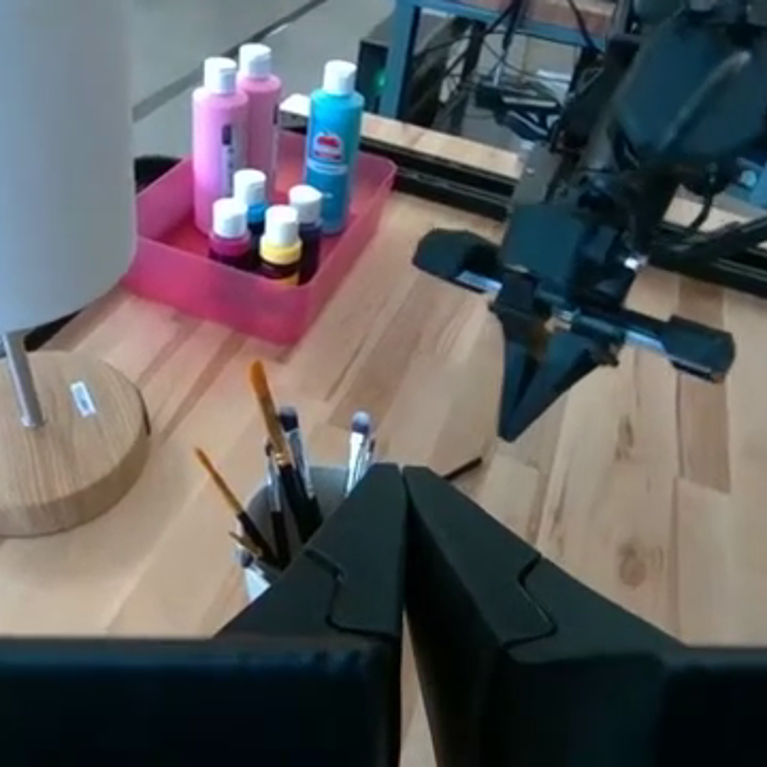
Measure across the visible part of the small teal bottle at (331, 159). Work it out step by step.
Real size ≈ 14.9 cm
Edges: (324, 226), (342, 63)
Apparent size = √((342 − 324)² + (226 − 63)²) = 164 px
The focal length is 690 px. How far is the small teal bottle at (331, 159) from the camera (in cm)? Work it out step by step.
Distance from the camera = focal length × real size ÷ apparent size = 690 × 14.9 ÷ 164 = 62.7 cm
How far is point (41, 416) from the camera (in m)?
0.45
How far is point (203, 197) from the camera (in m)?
0.65
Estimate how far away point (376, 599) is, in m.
0.07
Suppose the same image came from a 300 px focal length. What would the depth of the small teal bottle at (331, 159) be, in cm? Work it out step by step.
Distance from the camera = focal length × real size ÷ apparent size = 300 × 14.9 ÷ 164 = 27.3 cm
